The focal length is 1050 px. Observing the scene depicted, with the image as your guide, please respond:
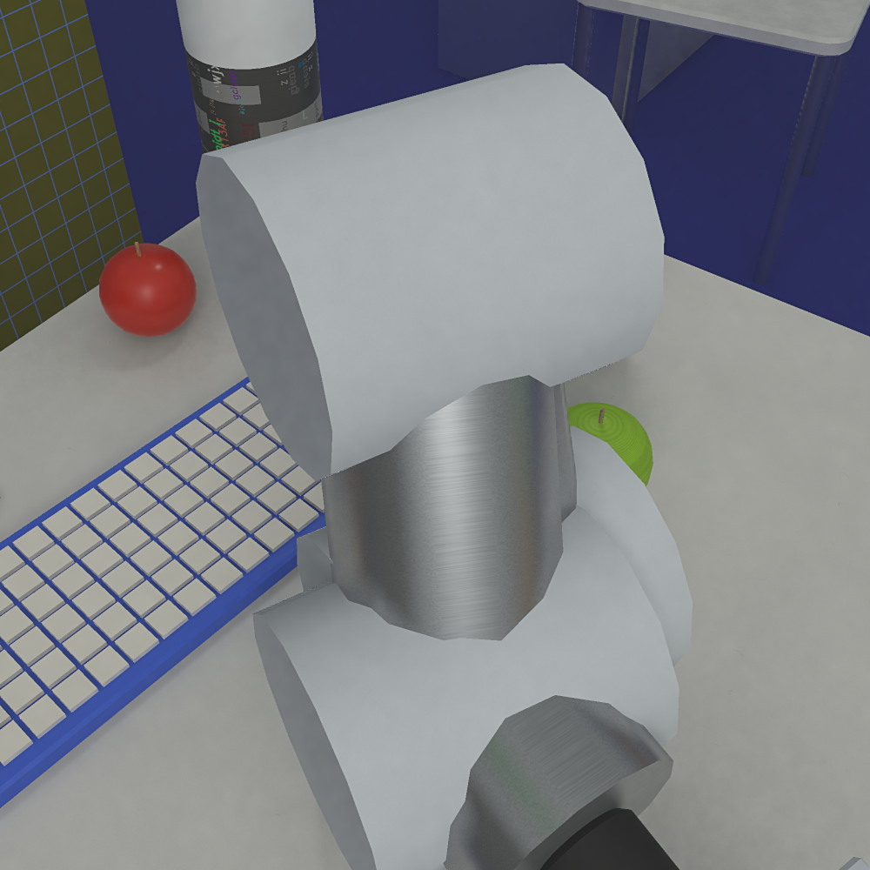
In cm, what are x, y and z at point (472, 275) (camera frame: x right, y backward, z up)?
(1.1, -30.4, 4.6)

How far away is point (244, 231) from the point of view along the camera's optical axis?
0.312 metres

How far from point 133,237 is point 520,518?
101.7 centimetres

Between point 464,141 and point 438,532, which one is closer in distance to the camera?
point 464,141

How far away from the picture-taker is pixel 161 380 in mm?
702

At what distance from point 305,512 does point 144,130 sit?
1843mm

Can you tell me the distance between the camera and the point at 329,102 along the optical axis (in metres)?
2.305

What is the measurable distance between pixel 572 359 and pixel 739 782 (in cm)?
27.9

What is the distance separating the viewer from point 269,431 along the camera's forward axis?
2.123ft

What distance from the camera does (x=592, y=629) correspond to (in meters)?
0.352

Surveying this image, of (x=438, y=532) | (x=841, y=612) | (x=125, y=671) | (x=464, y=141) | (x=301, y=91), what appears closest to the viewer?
(x=464, y=141)

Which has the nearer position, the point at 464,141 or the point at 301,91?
the point at 464,141

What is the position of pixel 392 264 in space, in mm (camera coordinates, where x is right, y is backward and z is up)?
(-12, -295, 48)

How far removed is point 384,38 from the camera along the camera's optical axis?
250.5cm

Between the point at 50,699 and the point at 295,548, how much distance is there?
0.148 metres

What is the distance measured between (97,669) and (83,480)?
148 millimetres

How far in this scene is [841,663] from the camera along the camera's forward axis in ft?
1.829

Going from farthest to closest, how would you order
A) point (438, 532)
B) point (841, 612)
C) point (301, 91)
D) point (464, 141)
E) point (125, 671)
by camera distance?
1. point (301, 91)
2. point (841, 612)
3. point (125, 671)
4. point (438, 532)
5. point (464, 141)

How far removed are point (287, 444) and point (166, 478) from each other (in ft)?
0.914

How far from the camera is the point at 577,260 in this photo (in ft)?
1.039

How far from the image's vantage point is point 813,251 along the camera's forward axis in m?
1.947

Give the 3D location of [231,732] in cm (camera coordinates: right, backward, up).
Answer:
(-10.2, -53.0, -15.0)
